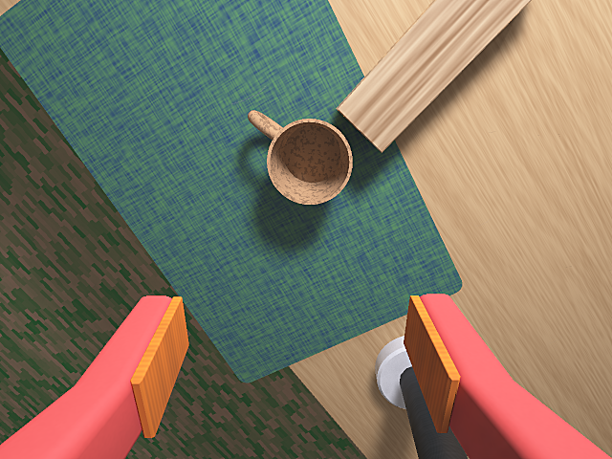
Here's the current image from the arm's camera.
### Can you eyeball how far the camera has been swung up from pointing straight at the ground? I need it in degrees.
19

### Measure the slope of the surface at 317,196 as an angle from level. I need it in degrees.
84

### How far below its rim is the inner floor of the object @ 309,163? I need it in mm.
55

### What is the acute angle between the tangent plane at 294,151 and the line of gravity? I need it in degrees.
90

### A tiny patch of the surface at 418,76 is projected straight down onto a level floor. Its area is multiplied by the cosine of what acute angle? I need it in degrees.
0

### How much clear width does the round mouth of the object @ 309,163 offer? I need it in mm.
66

